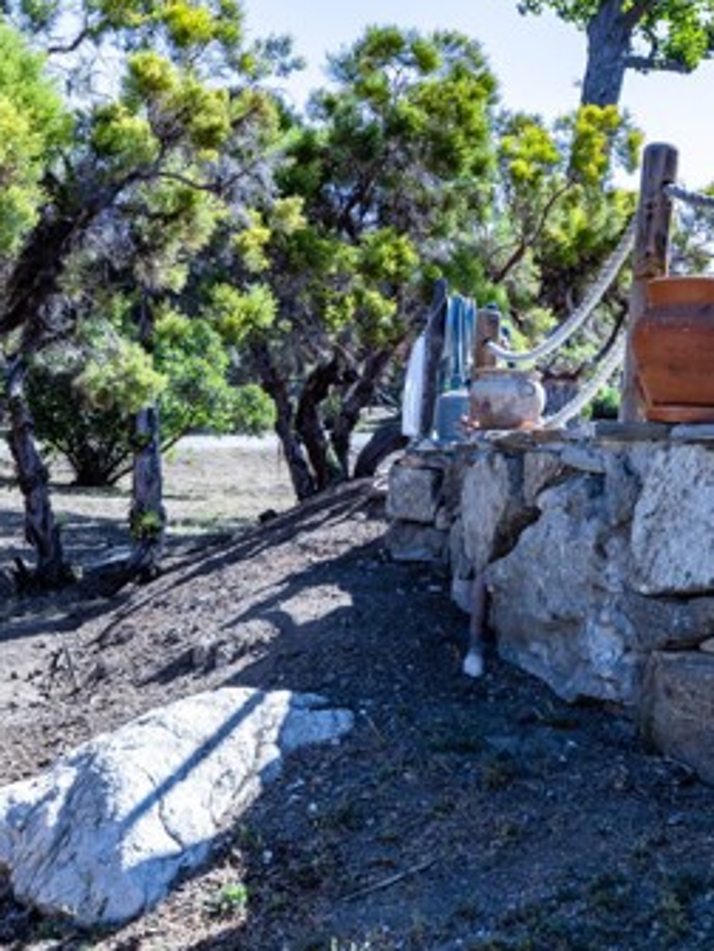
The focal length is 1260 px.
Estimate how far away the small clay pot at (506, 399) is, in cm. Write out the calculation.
Edge pixels: (468, 399), (545, 399)
Real size: about 34.4 cm
Size in pixels = 545 - 468 = 77 px
Depth = focal length * real size / size in pixels = 1260 * 34.4 / 77 = 562.9 cm
